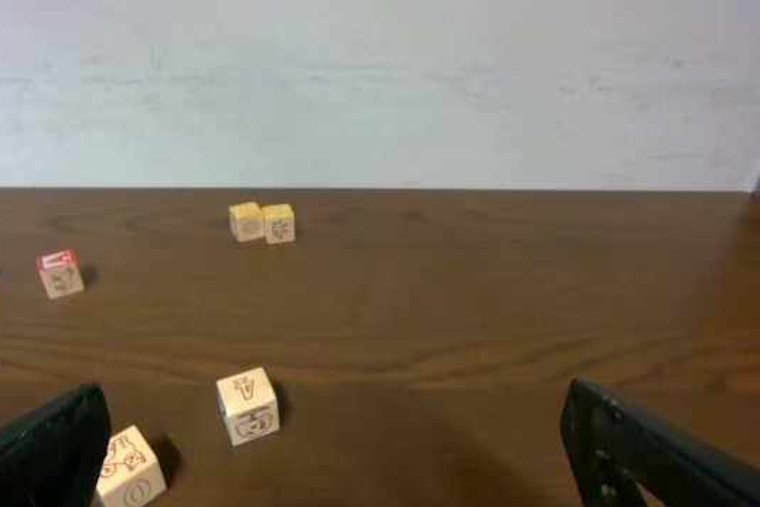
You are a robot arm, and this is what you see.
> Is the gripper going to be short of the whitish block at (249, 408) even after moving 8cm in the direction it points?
Yes.
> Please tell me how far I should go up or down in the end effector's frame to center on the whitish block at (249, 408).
12.3cm down.
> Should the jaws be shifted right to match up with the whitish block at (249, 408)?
No.
